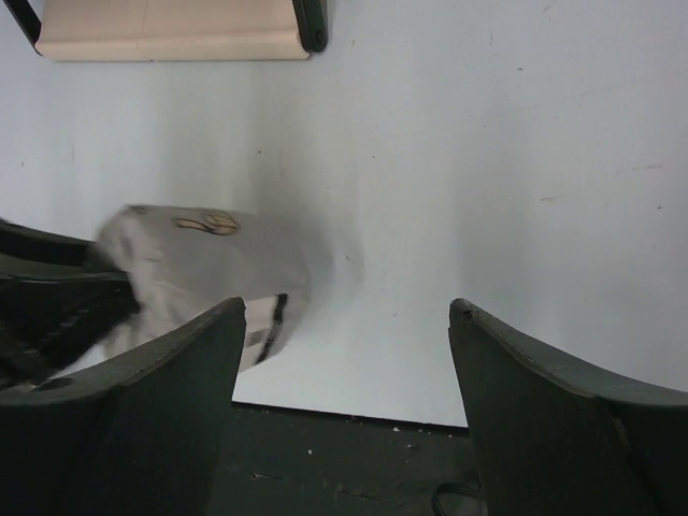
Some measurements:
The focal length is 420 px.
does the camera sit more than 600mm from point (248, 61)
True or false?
False.
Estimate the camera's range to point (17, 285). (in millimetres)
Maybe 206mm.
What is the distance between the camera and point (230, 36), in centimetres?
I'd say 39.6cm.
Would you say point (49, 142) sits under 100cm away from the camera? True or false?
True.
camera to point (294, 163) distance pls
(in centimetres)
38.9cm from the camera.
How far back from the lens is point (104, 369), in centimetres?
The depth is 8.6cm.
